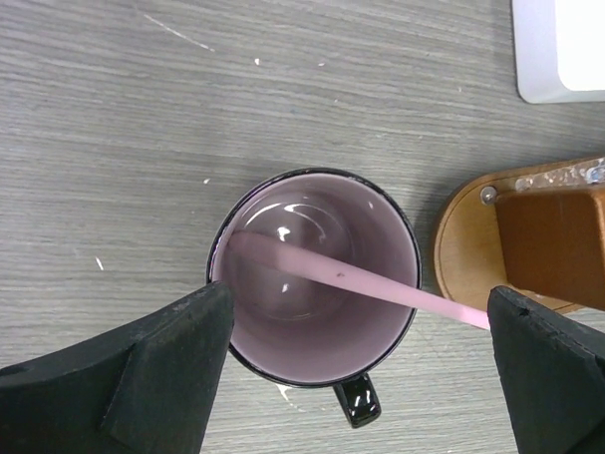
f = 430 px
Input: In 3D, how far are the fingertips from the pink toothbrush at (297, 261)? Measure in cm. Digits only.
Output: 6.0
